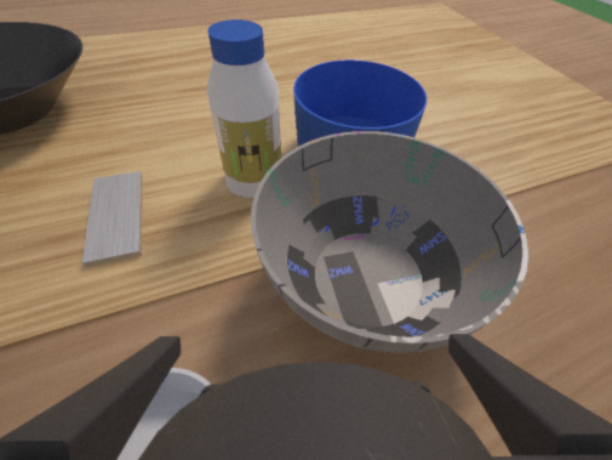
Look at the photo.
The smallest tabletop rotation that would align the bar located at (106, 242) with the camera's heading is 18 deg.
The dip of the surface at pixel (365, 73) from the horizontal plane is 88 deg.
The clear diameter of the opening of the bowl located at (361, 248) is 12.7 cm.
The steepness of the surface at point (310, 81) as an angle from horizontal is 88 deg.
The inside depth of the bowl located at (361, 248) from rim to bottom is 5.9 cm.
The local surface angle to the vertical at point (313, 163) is 14 deg.
